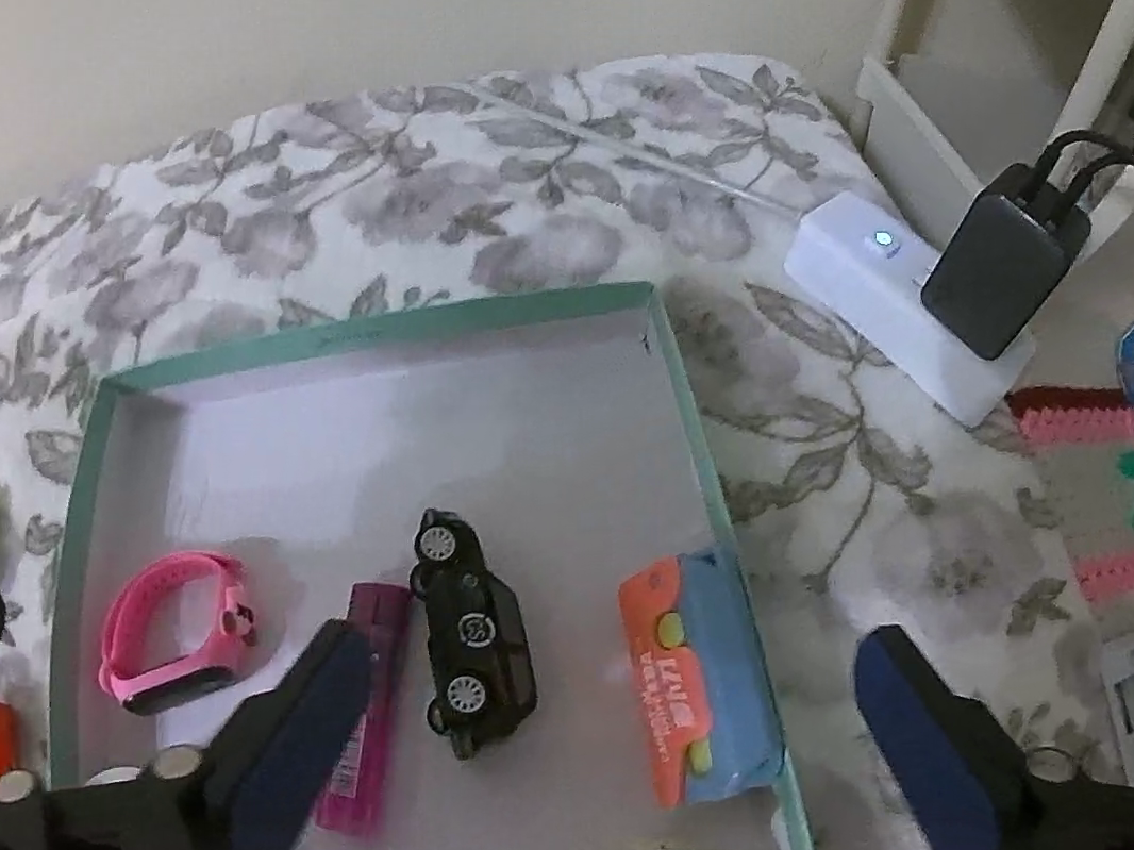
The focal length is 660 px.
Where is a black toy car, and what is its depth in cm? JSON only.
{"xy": [480, 656], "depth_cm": 16.6}
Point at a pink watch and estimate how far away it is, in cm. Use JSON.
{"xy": [202, 670], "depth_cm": 17.0}
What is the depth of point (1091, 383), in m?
0.274
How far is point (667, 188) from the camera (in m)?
0.312
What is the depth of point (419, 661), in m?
0.193
